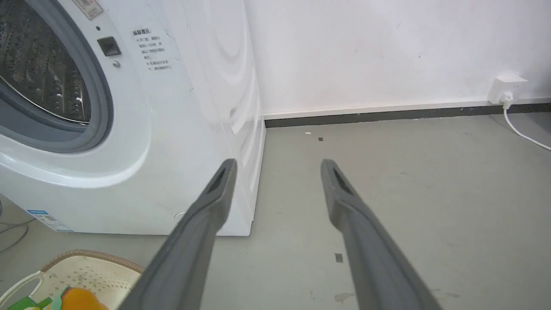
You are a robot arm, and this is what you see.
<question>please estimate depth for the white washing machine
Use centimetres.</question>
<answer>33.8</answer>
